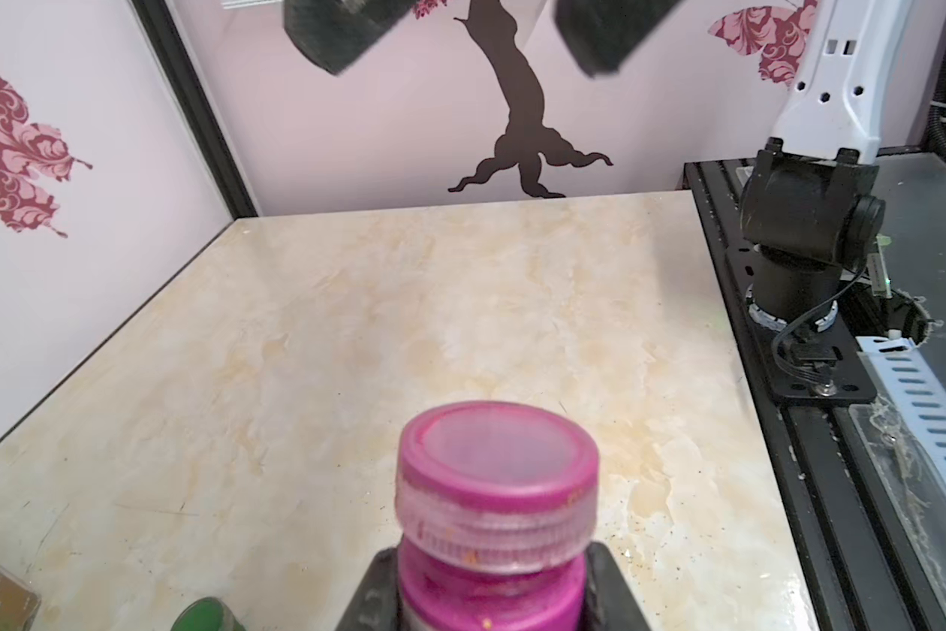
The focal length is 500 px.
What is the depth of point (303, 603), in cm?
33.1
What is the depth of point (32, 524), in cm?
41.6
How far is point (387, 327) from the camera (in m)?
0.547
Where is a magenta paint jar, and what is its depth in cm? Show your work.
Location: (493, 463)
Edges: (398, 566), (585, 578)
Span in the image = √((585 − 398)² + (578 − 566)²) = 187 px
Real span ≈ 3.0 cm
Depth = focal length × real span / span in the image = 500 × 3.0 / 187 = 8.0 cm
